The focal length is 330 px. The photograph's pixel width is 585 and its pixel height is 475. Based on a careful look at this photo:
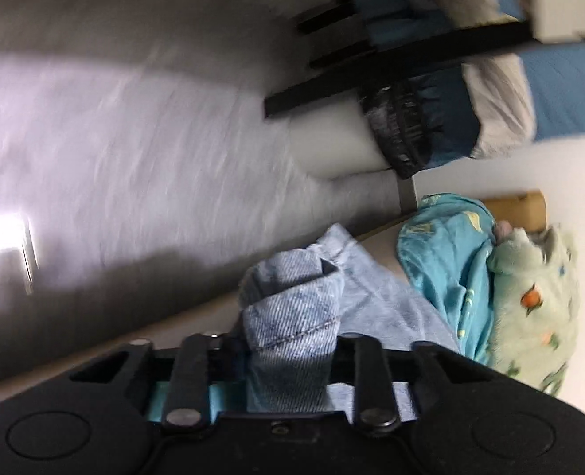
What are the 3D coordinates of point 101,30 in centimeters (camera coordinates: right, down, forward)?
(-28.6, -31.9, 36.8)

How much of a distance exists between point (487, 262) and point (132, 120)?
2.057ft

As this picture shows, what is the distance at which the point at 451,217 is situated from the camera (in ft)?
1.634

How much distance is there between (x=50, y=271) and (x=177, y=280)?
193mm

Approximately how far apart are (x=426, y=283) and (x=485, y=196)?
2.813 ft

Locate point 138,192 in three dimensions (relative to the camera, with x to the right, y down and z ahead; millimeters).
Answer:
(-216, -64, 427)

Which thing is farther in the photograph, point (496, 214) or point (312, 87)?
point (496, 214)

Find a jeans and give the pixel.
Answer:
(296, 316)

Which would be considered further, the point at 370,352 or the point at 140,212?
the point at 140,212

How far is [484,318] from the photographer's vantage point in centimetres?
46.9

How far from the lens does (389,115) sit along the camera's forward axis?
21.80 inches

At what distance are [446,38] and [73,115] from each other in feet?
1.788

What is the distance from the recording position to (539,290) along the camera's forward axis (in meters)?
0.476

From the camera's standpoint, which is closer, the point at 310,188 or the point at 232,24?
the point at 232,24

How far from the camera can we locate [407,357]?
3.61 inches

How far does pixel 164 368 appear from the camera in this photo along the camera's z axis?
0.296ft

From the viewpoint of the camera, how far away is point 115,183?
1.310ft

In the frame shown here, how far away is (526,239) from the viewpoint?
18.68 inches
